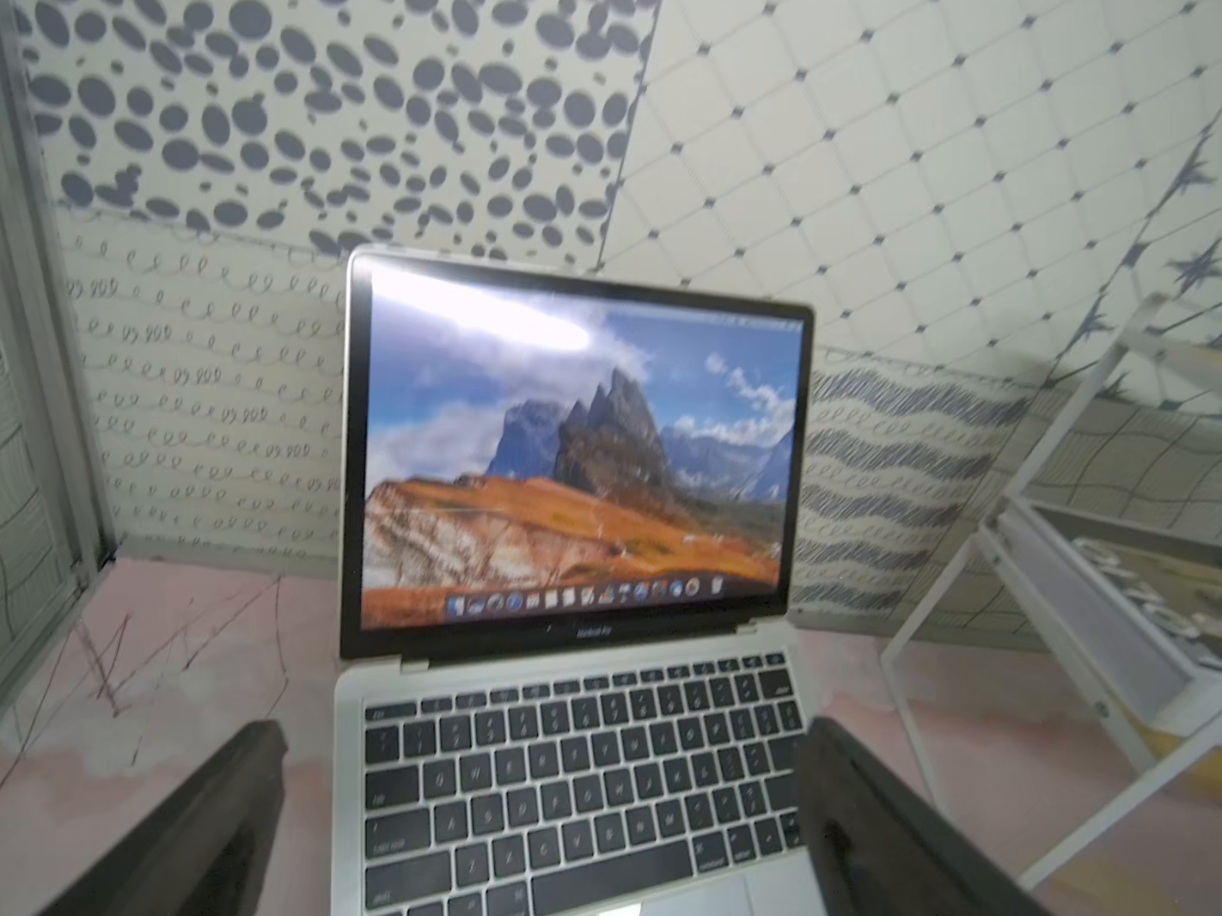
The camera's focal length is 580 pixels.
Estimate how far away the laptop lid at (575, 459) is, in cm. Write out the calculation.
Physical size ≈ 20.6 cm
Opposite edges: (570, 645), (580, 279)
Size in pixels = √((580 - 570)² + (645 - 279)²) = 366 px
Distance = focal length × physical size / size in pixels = 580 × 20.6 / 366 = 32.6 cm
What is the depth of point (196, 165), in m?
0.388
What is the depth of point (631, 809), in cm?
32.1
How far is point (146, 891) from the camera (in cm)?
6.4
